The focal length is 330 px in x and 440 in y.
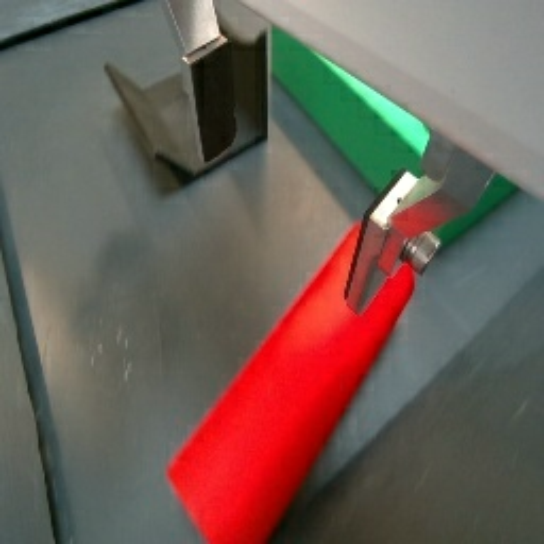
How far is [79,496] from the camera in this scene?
0.178 m

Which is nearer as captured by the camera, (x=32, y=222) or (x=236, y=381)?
(x=236, y=381)

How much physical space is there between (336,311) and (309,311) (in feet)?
0.047

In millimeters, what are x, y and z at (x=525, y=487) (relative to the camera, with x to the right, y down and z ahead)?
(96, 60, 121)

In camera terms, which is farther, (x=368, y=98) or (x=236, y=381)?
(x=368, y=98)

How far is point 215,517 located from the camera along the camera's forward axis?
0.435 ft

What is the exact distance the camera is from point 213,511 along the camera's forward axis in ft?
0.437

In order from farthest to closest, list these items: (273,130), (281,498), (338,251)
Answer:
(273,130)
(338,251)
(281,498)

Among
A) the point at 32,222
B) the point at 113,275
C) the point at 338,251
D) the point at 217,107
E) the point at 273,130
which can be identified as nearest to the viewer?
the point at 217,107

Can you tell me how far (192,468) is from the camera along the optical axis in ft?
0.466

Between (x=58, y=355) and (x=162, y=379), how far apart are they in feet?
0.238

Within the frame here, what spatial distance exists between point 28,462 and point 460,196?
8.54 inches

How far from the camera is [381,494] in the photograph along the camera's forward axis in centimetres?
15.0

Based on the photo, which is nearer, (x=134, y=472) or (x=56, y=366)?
(x=134, y=472)

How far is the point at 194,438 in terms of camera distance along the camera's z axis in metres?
0.154

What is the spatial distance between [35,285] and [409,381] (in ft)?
0.867

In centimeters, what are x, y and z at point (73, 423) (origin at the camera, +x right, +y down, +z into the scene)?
(-11.5, 6.8, 19.6)

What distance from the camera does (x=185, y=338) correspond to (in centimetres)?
22.0

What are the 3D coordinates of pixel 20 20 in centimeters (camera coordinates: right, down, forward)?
(-29.7, -22.8, 39.8)

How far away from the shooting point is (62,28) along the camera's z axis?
418 mm

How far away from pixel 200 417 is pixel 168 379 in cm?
2.9

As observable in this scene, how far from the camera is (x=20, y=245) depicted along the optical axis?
0.851ft

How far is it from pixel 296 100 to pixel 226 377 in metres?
0.230
